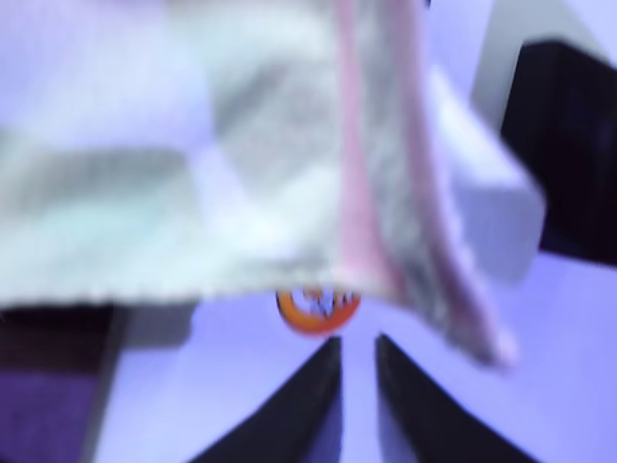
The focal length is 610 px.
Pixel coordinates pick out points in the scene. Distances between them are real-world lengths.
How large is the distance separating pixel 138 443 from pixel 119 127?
0.098 meters

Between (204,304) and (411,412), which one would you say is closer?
(411,412)

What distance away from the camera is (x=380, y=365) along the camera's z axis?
11.6cm

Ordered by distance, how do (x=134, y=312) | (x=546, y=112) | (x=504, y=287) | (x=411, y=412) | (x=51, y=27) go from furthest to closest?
(x=504, y=287), (x=546, y=112), (x=134, y=312), (x=51, y=27), (x=411, y=412)

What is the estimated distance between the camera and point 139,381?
0.194 metres

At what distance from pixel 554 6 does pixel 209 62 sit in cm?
14.9

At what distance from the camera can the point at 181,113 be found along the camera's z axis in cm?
17.5

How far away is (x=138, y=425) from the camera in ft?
0.641

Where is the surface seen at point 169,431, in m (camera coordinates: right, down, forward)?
(-0.044, 0.064, 0.199)

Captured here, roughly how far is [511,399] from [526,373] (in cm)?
1.3

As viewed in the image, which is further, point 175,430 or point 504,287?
point 504,287

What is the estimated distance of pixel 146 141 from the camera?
0.571ft

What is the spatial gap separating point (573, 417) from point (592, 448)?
0.024 meters

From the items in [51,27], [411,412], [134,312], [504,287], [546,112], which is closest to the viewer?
[411,412]

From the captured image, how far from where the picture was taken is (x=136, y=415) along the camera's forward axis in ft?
0.639

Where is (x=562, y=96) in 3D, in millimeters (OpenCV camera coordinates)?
(95, -50, 223)

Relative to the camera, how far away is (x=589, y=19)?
0.250 metres

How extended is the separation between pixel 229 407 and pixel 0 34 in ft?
0.424

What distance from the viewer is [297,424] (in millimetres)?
94

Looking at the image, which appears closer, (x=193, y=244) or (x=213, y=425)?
(x=193, y=244)

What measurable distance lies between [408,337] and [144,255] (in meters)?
0.107

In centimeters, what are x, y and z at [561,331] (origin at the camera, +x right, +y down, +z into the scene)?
(11.5, 4.6, 27.4)

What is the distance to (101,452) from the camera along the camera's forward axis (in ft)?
0.633
